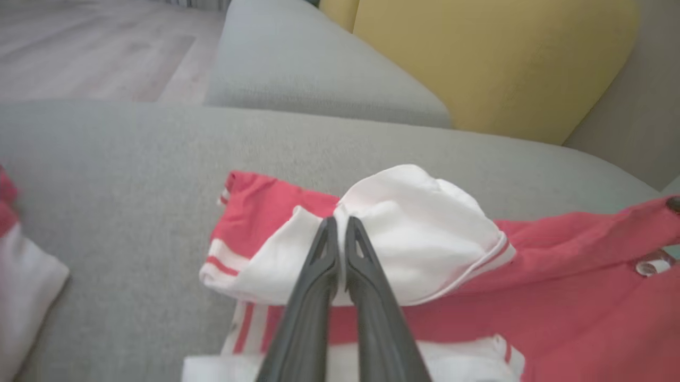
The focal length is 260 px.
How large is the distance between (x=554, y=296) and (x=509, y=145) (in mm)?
305

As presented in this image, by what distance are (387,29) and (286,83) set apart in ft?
2.510

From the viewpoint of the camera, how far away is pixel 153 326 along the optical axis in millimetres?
116

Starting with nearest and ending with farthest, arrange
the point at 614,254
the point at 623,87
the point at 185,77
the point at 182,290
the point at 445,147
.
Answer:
1. the point at 182,290
2. the point at 614,254
3. the point at 445,147
4. the point at 623,87
5. the point at 185,77

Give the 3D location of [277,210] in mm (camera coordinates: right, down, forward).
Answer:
(-34, 5, 143)

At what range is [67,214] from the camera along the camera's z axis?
0.491 ft

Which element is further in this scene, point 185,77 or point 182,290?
point 185,77

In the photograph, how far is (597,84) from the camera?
578 mm

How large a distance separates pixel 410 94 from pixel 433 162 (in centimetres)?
38.2

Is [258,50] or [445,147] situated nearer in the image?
[445,147]

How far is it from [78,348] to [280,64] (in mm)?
545

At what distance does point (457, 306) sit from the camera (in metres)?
0.154

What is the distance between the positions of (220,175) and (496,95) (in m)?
0.638

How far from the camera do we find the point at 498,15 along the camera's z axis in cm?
57.0

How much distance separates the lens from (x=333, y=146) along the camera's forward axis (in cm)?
27.4

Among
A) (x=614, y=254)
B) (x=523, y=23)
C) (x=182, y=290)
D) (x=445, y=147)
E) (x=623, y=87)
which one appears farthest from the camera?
(x=623, y=87)

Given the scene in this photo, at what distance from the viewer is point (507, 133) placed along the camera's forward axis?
0.618 metres

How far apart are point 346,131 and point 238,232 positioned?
0.220 meters

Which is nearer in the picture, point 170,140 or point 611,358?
point 611,358

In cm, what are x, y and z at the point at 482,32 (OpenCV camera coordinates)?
(34.3, -41.1, 60.9)

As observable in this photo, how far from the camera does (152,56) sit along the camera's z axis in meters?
1.385

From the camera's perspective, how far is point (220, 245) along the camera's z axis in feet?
0.389

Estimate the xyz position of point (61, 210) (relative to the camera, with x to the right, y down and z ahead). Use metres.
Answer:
(-0.170, 0.005, 0.150)
